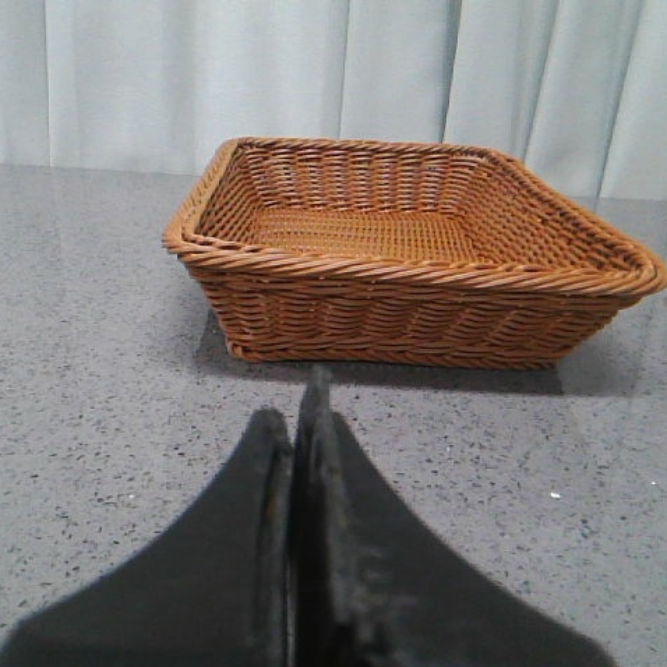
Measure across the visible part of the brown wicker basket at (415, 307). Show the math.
Actual size ≈ 23.6 cm
Opposite edges: (166, 247), (660, 259)
Size in the image = √((660 - 166)² + (259 - 247)²) = 494 px
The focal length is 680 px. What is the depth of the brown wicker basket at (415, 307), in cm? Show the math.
Distance = focal length · actual size / size in the image = 680 · 23.6 / 494 = 32.5 cm
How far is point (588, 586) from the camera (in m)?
0.222
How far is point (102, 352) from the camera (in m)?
0.355
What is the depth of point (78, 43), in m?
0.711
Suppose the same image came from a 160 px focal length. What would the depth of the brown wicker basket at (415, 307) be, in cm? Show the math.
Distance = focal length · actual size / size in the image = 160 · 23.6 / 494 = 7.6 cm
